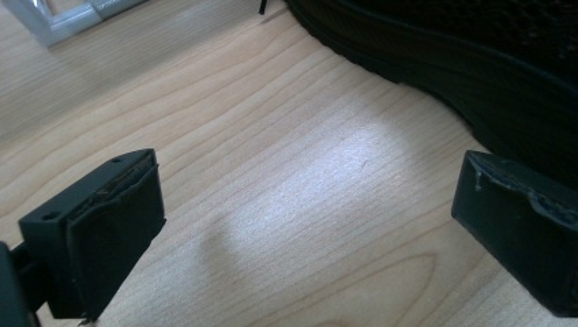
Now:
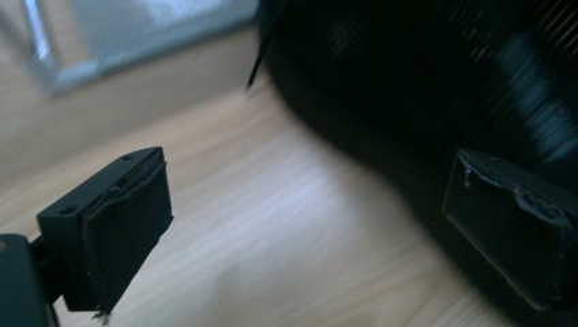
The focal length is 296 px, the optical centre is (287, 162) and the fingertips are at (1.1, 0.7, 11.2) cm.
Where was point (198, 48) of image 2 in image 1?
out of view
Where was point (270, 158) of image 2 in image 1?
[292, 88]
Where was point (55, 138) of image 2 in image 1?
[57, 88]
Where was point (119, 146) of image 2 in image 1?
[124, 92]
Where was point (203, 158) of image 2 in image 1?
[216, 95]
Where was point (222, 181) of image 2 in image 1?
[239, 118]
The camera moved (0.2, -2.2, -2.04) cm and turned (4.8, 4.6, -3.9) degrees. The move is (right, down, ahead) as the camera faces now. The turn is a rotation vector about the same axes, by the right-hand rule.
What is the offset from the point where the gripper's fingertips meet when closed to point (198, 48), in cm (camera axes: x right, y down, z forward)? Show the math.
In image 1: out of view, so can't triangulate
Depth ≈ 20.9 cm
Right of the camera ≈ -6.3 cm
Down from the camera ≈ -8.2 cm
From the fingertips = (right, down, depth) − fingertips = (-6.3, -8.2, 20.9) − (1.1, 0.7, 11.2) = (-7.4, -8.9, 9.7) cm
Is that point where the fingertips would close? no
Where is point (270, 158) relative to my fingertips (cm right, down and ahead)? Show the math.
In image 1: (292, 88)
Lens distortion: small
Without the rotation = (292, 88) rotated by (-4.8, -4.6, 3.9) degrees = (272, 113)
Shift in y = 113 − 158 = -45 px
Pixels from centre = 113 − 162 = -49 px
Depth = (focal length × move down − pixels from centre × move ahead) ÷ shift = (296 × (-2.2) − (-49) × (-2.04)) ÷ (-45) = (-651.2 − 99.96) ÷ (-45) = -751.16 ÷ (-45) = 16.7 cm
Right of the camera = (x − centre x) × depth ÷ focal length = (270 − 287) × 16.7 ÷ 296 = -1.0 cm
Down from the camera = (y − centre y) × depth ÷ focal length = (158 − 162) × 16.7 ÷ 296 = -0.2 cm
From the fingertips = (right, down, depth) − fingertips = (-1.0, -0.2, 16.7) − (1.1, 0.7, 11.2) = (-2.1, -0.9, 5.5) cm
Is that point where the fingertips would close? no
